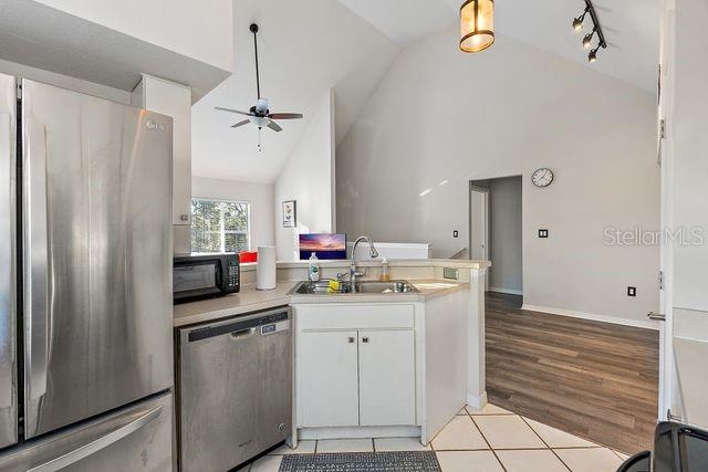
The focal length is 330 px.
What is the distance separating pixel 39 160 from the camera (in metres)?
0.93

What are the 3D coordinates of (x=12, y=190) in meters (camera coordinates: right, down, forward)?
(-0.93, -0.12, 0.91)

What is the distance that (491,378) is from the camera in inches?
104

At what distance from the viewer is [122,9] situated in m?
1.30

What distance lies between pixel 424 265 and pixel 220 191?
6.12 m

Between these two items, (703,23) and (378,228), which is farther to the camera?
(378,228)

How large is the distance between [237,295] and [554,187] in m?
4.49

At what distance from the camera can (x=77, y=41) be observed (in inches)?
53.6

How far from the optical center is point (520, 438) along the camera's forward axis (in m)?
1.91

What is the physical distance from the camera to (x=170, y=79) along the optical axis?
5.65 ft

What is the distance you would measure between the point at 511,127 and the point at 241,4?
4.05 m

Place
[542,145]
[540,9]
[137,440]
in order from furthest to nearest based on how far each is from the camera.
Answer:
1. [542,145]
2. [540,9]
3. [137,440]

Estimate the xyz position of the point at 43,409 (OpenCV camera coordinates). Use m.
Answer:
(-0.90, 0.51, 0.97)

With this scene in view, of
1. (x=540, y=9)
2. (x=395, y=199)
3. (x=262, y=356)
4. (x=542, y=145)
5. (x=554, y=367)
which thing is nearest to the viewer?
(x=262, y=356)

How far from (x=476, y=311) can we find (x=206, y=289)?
168 centimetres

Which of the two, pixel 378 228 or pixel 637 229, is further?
pixel 378 228

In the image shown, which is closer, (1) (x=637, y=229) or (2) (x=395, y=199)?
(1) (x=637, y=229)

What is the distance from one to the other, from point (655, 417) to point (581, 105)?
382 cm

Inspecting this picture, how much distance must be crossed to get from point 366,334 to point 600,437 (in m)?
1.47

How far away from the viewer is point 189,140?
186cm

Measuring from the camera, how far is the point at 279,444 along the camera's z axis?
1848 millimetres

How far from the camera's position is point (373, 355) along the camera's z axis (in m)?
1.83

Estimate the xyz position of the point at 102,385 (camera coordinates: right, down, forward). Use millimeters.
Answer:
(-822, 488, 1089)
